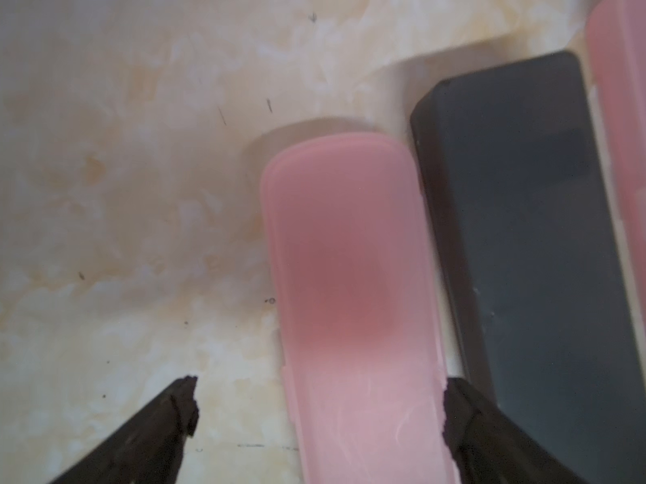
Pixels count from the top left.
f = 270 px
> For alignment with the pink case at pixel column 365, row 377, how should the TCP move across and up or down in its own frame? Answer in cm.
Move 2.6 cm to the right and 3.8 cm down.
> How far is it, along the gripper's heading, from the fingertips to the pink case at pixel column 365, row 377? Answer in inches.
Roughly 1.4 in.
